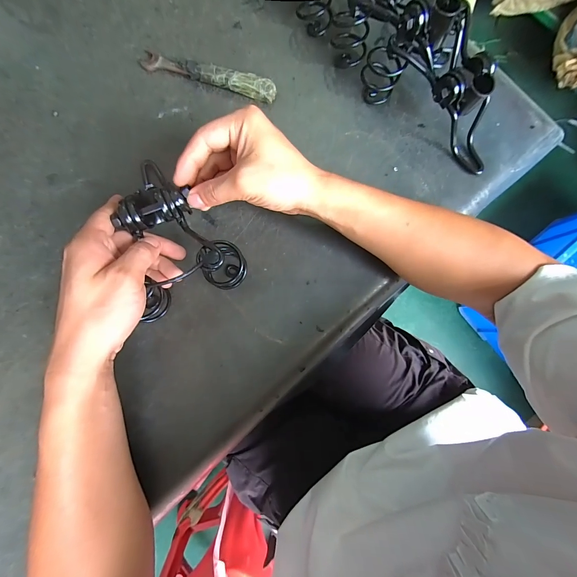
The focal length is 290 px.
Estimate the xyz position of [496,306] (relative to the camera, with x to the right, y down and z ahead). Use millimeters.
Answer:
(216, 18, 297)

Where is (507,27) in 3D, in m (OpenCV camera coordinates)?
(0.889, -1.061, 1.161)

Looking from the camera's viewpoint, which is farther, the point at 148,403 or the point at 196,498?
the point at 196,498

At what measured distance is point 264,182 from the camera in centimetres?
24.1

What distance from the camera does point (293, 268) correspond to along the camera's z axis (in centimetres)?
32.9

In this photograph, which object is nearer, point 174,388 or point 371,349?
point 174,388

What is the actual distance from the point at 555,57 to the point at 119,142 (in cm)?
146.8

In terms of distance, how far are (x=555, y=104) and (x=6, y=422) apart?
186.9cm

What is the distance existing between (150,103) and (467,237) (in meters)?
0.391

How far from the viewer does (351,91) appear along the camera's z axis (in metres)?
0.359

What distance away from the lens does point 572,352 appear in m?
0.221

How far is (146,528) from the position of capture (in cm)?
27.0

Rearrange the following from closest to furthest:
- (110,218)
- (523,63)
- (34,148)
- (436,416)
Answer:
1. (110,218)
2. (34,148)
3. (436,416)
4. (523,63)

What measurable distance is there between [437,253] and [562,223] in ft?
3.732

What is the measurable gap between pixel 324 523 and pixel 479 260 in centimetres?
36.6

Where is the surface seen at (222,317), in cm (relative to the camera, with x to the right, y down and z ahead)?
(-7.3, 3.3, 31.9)

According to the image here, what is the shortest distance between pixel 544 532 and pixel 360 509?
221mm

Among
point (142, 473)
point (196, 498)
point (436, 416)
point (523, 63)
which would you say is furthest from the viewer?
point (523, 63)

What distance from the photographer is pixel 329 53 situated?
1.190 ft

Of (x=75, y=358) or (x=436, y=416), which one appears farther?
(x=436, y=416)

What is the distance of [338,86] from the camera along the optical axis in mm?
359

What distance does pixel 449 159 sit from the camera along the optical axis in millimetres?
351

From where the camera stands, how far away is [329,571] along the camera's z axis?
33.6 cm
